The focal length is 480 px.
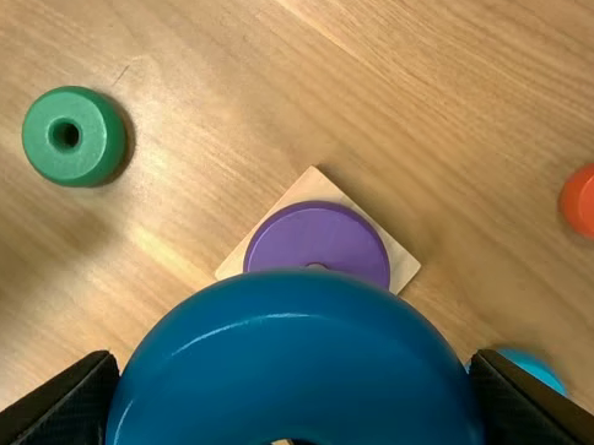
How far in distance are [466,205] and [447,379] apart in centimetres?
21.7

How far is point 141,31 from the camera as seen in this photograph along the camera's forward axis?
27.6 cm

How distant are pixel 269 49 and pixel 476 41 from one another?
11.8 cm

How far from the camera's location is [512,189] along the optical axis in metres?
0.276

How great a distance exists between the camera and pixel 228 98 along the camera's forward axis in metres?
0.278

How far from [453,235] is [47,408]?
249mm

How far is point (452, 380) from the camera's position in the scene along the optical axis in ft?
0.262

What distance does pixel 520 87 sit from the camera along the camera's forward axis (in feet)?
0.880

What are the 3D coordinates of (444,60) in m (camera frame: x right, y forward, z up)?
(0.084, 0.269, 0.093)

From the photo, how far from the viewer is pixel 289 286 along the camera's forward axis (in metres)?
0.078

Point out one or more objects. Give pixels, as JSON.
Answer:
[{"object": "light blue ring", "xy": [535, 365]}, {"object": "purple ring", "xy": [318, 229]}, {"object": "dark blue ring", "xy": [289, 351]}]

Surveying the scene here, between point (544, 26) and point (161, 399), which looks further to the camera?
point (544, 26)

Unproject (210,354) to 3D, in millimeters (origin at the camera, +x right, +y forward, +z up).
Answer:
(-13, 74, -20)

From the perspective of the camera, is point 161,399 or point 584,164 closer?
point 161,399

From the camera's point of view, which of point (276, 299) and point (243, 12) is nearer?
point (276, 299)

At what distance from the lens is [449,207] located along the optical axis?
279 millimetres

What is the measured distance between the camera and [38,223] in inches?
11.52

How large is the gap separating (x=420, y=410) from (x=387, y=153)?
0.707 feet
